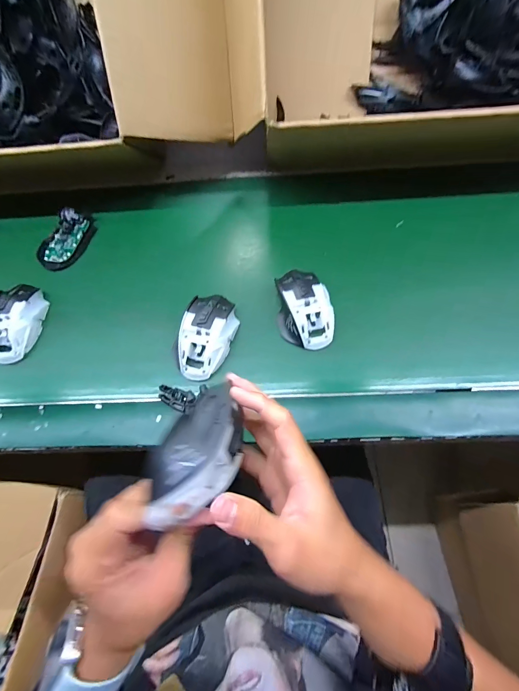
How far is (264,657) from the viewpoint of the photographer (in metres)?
0.298

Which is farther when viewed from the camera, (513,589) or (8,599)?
(513,589)

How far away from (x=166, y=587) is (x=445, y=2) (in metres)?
0.813

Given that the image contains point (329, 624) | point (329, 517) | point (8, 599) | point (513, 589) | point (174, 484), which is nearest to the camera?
point (174, 484)

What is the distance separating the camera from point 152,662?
33.5 cm

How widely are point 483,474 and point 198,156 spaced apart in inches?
42.61

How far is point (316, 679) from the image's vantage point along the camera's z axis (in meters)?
0.259

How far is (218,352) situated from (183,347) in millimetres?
43

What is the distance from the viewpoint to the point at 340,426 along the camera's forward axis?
0.357m

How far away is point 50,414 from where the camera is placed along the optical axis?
36.8cm

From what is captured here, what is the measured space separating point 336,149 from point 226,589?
2.187 ft

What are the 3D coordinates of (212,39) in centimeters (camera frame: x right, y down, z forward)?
(-6.7, -43.1, 42.4)

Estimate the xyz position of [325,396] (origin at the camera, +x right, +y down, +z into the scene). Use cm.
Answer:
(8.0, 6.2, 37.2)

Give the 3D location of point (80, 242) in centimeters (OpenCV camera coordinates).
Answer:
(-28.5, -16.4, 48.4)

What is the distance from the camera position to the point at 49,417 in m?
0.367

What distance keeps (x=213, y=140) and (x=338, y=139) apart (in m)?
0.197

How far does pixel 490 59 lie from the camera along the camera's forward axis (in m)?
0.410

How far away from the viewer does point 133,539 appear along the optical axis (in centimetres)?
22.0

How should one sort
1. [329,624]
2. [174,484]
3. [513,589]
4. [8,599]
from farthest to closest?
[513,589]
[8,599]
[329,624]
[174,484]

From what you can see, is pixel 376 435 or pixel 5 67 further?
pixel 5 67

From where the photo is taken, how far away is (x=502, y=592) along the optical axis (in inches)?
24.03

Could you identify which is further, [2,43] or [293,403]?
[2,43]

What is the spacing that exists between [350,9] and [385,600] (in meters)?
0.780
